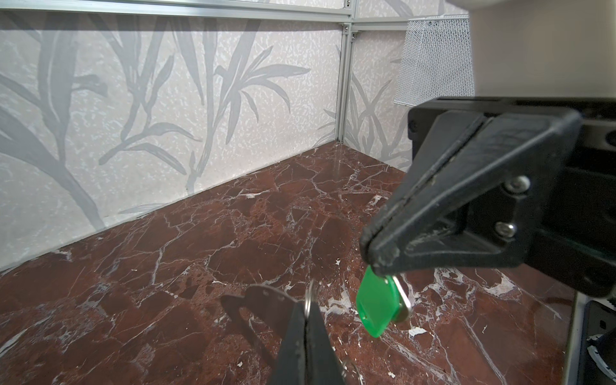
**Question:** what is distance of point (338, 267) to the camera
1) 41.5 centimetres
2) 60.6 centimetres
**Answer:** 1) 41.5 centimetres

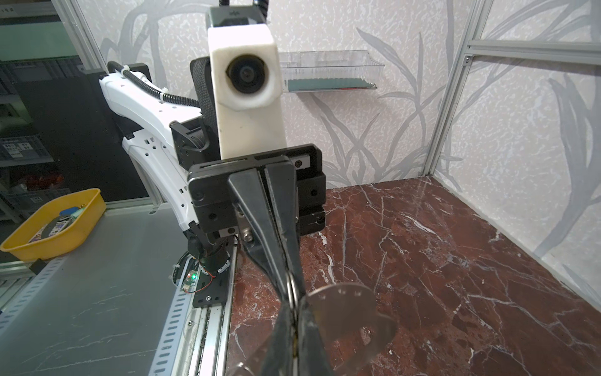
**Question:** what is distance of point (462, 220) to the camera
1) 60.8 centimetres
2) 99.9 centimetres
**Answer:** 1) 60.8 centimetres

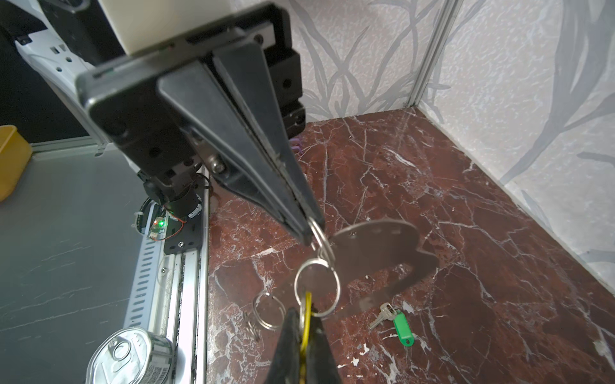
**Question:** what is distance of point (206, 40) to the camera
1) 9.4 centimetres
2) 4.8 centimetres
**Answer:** 1) 9.4 centimetres

